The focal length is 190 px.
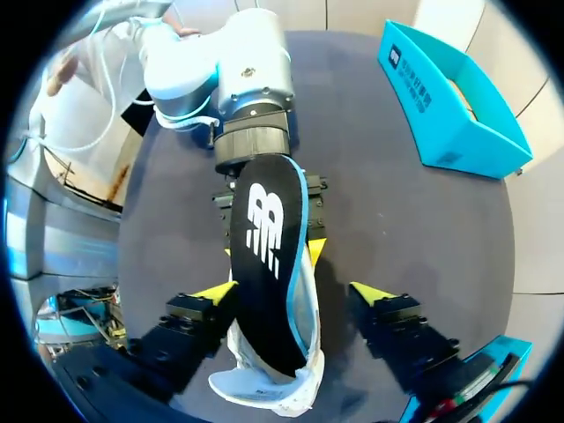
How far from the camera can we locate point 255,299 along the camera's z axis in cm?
12.1

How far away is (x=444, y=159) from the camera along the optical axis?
0.225m

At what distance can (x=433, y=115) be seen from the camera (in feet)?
0.660

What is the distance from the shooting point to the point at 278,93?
0.168 metres

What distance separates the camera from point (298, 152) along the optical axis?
28.5 centimetres

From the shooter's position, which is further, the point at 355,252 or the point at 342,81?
the point at 342,81

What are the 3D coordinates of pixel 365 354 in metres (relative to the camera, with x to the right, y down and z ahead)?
(0.108, 0.210, 0.210)

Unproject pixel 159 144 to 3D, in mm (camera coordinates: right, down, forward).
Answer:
(-320, -172, 329)

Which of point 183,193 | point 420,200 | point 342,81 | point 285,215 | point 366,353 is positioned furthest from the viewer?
point 342,81

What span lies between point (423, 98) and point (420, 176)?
14.3 centimetres

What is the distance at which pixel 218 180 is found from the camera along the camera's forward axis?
0.944ft

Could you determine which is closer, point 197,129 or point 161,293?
point 161,293

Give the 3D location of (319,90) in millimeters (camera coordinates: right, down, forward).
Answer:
(52, -259, 314)

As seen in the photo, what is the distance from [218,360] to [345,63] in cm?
68.9

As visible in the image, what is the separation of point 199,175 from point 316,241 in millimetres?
236

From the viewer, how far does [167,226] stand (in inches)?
11.04

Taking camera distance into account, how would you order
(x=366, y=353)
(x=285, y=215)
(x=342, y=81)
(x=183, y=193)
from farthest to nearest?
(x=342, y=81), (x=183, y=193), (x=366, y=353), (x=285, y=215)

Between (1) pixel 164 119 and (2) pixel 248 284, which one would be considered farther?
(1) pixel 164 119

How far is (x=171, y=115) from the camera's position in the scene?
21.0 centimetres

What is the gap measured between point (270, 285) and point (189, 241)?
8.74 inches

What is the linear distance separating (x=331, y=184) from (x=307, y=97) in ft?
0.640

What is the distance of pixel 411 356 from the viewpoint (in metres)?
0.043

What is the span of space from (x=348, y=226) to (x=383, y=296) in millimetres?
173
